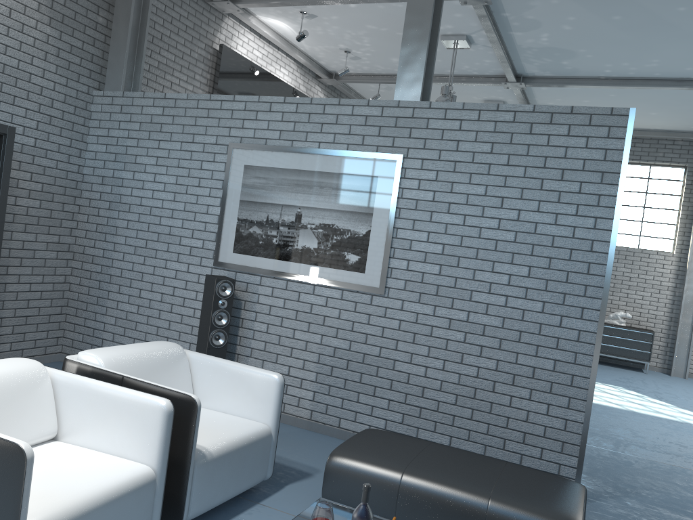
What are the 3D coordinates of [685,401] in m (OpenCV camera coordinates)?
(4.39, 1.83, 7.77)

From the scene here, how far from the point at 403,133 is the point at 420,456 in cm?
223

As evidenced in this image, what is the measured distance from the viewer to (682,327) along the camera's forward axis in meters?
9.78

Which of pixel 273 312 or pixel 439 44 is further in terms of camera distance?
pixel 439 44

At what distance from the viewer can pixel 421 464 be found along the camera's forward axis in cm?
312

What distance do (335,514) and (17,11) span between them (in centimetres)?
451

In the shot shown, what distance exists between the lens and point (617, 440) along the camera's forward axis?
5.42 m

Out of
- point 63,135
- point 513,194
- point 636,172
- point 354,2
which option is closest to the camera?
point 513,194

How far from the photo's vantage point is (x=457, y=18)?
6.49 meters

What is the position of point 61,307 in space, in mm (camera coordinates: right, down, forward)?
(-2599, 436, 5481)

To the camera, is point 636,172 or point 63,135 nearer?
point 63,135

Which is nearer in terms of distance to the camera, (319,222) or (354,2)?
(319,222)

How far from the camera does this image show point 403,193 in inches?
169

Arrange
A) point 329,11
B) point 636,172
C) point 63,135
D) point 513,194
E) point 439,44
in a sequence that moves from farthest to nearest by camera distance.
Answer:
point 636,172, point 439,44, point 329,11, point 63,135, point 513,194

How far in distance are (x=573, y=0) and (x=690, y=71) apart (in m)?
2.41

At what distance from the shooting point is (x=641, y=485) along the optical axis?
14.1ft

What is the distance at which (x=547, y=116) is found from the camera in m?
3.91

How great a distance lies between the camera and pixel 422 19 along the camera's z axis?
429cm

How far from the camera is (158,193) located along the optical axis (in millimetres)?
5152

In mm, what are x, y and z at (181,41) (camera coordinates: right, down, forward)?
(-1775, -2342, 6439)

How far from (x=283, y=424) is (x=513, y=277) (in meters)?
2.04

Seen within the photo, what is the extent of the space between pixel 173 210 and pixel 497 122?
273cm

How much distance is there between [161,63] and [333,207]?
9.85 ft
